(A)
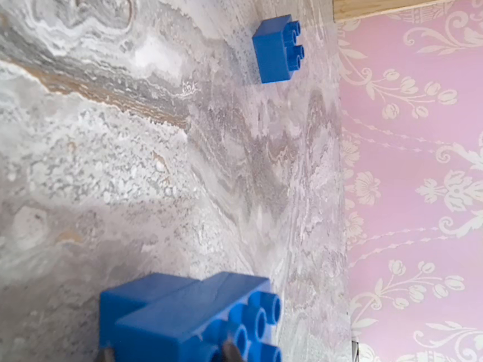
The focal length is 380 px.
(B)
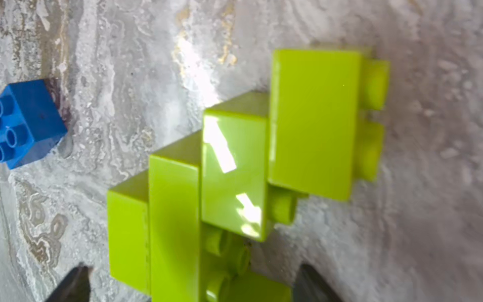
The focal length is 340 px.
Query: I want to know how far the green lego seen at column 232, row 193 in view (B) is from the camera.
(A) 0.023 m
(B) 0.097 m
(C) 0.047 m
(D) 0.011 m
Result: B
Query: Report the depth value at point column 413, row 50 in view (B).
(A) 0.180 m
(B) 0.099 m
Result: B
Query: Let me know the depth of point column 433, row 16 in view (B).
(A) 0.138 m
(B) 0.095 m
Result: B
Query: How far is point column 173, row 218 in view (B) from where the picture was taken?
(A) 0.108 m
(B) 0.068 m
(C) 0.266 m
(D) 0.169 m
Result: A
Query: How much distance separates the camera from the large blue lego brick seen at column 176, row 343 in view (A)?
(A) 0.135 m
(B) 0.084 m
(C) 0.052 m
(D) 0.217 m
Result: B
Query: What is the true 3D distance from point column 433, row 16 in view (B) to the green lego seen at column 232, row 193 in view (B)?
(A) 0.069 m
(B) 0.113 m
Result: A
